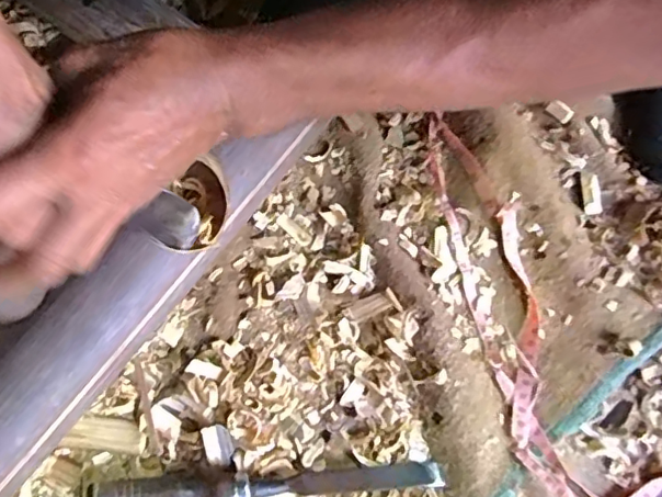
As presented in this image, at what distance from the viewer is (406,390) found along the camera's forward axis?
0.477 m

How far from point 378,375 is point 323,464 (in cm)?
7.7

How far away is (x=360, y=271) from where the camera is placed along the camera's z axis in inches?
19.34

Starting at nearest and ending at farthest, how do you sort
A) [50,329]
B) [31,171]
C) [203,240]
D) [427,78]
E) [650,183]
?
[31,171]
[427,78]
[50,329]
[203,240]
[650,183]

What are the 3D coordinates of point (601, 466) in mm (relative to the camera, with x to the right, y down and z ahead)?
(186, 156, 490)

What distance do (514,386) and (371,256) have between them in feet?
0.459

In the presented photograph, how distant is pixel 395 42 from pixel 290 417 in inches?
11.09

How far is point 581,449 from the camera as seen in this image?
49.2 cm

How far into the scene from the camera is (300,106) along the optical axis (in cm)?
31.0

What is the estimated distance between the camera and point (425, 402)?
47.5 cm

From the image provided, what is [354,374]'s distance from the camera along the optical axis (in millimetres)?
474

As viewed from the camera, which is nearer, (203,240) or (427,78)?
(427,78)

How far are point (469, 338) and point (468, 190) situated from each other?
0.116 meters

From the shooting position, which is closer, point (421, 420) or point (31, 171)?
point (31, 171)

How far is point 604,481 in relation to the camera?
48.9cm

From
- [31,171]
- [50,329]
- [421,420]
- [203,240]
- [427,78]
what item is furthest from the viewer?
[421,420]

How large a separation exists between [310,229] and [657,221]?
0.864ft

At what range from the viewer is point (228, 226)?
16.99 inches

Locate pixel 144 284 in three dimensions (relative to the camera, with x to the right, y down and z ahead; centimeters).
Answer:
(-12.6, 2.4, 39.4)

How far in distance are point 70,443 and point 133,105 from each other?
0.276 m

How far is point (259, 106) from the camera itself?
307 mm

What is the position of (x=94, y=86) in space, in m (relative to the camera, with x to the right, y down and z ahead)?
(-0.112, -0.077, 0.273)
